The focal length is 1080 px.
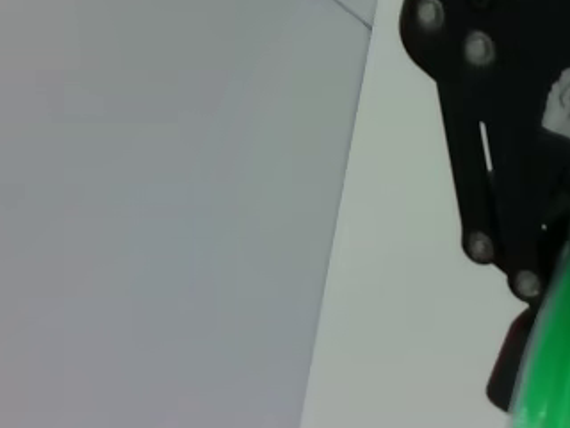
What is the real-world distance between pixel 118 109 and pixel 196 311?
98 millimetres

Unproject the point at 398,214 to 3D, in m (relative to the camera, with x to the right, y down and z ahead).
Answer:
(0.056, 0.000, 0.534)

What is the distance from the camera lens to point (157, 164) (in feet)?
1.631

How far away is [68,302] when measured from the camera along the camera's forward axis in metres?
0.443

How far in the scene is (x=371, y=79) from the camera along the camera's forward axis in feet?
2.052

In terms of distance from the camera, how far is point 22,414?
0.414 meters

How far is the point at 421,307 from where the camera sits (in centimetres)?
48.2

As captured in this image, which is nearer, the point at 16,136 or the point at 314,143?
the point at 16,136

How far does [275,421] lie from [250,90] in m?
0.169

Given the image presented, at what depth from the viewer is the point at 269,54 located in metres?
0.574

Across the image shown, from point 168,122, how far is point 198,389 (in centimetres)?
12.6

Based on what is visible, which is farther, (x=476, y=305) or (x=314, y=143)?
(x=314, y=143)

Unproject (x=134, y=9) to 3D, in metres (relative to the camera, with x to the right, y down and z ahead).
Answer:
(-0.073, -0.098, 0.518)

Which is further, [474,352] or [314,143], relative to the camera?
[314,143]

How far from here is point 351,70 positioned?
617 mm

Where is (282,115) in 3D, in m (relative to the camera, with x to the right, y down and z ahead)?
(-0.001, -0.052, 0.566)

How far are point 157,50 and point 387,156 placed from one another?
134 mm

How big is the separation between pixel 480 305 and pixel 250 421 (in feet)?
0.387

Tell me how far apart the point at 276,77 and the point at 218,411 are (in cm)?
18.6

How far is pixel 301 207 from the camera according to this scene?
0.552 m

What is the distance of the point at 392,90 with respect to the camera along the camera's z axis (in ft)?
1.964
